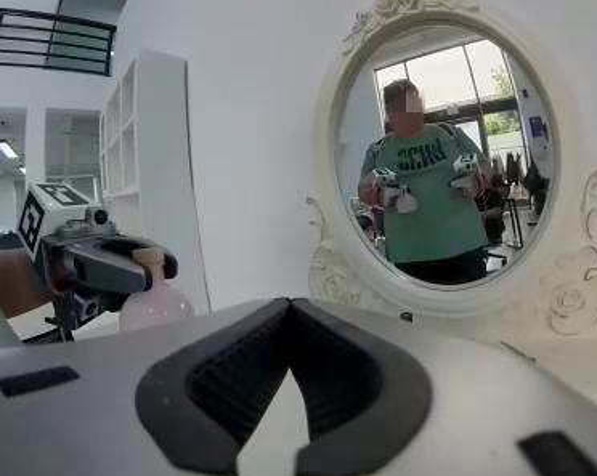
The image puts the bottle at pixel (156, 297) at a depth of 21.0 cm.
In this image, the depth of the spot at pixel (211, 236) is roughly 104.2 cm.
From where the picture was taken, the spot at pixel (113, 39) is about 204.1 cm away.
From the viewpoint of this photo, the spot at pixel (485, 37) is 30.3 cm away.
